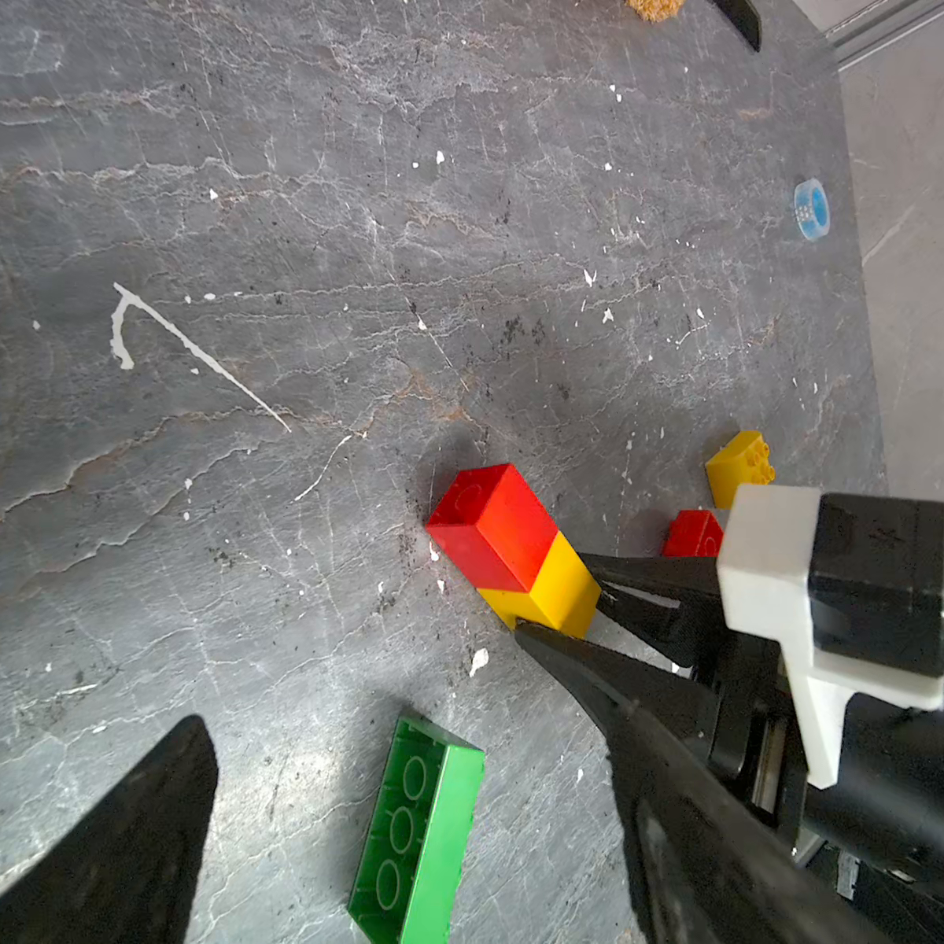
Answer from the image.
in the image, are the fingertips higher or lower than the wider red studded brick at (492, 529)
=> lower
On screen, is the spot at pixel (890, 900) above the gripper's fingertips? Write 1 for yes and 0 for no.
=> 0
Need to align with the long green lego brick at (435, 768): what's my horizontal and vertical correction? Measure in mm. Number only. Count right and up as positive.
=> (7, -88)
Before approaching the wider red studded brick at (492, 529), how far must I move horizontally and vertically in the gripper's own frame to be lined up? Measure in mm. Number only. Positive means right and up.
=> (30, -28)
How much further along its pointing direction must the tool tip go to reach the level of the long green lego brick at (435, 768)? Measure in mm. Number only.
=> 55
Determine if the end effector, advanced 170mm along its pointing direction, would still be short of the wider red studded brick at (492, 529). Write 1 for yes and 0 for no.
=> 0
